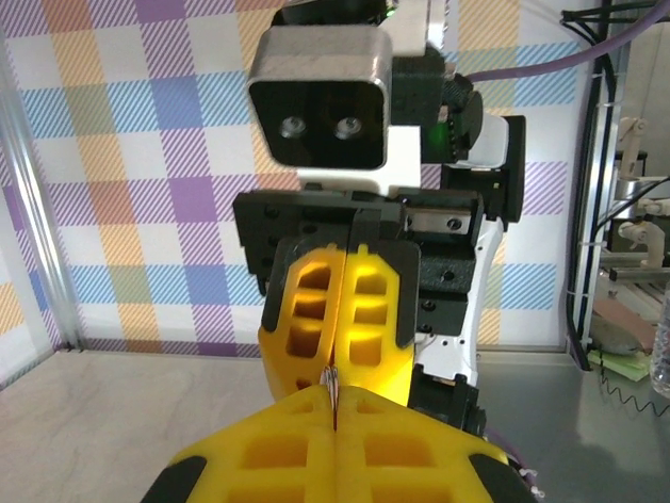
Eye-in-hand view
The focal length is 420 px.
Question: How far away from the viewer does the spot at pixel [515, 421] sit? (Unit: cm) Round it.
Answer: 59

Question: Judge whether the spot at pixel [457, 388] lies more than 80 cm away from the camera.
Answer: No.

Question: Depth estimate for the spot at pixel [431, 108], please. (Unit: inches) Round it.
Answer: 5

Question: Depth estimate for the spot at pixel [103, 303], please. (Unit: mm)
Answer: 905

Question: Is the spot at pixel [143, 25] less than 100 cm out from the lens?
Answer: Yes.

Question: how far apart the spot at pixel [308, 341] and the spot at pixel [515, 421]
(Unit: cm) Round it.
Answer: 57

